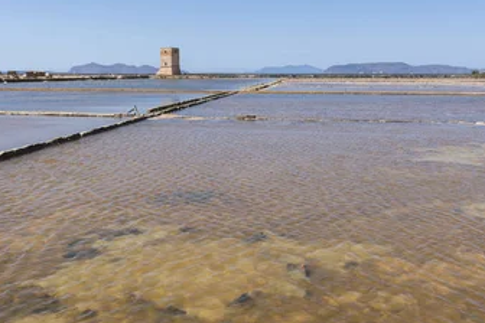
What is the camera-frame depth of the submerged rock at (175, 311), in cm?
526.6
